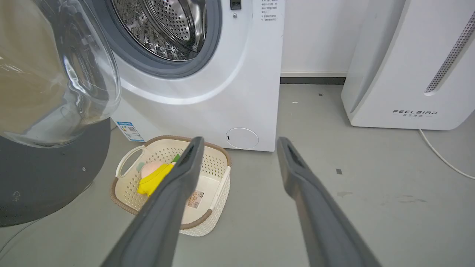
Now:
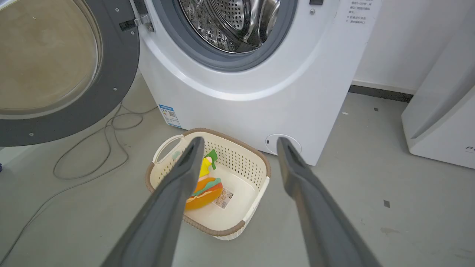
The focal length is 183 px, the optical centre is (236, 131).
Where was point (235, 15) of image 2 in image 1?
[180, 27]
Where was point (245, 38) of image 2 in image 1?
[194, 47]
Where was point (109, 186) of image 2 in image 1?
[75, 213]
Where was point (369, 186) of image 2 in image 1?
[322, 160]
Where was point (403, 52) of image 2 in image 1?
[331, 42]
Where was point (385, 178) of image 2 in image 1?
[334, 150]
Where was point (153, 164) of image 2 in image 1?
[116, 178]
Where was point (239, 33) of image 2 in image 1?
[188, 43]
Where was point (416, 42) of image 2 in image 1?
[340, 32]
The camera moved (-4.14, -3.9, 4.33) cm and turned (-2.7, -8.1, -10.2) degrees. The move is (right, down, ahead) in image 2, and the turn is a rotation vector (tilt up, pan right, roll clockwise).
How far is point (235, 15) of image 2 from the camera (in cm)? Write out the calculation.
Match in image 1: (180, 27)
Lens distortion: small
Without the rotation = (180, 27) rotated by (2.7, 8.1, 10.2) degrees = (226, 12)
Shift in x = 226 − 235 = -9 px, too small to triangulate
Depth by eye ≈ 72.7 cm
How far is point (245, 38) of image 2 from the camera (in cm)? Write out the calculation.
Match in image 1: (194, 47)
Lens distortion: small
Without the rotation = (194, 47) rotated by (2.7, 8.1, 10.2) degrees = (236, 34)
Shift in x = 236 − 245 = -9 px, too small to triangulate
Depth by eye ≈ 78.1 cm
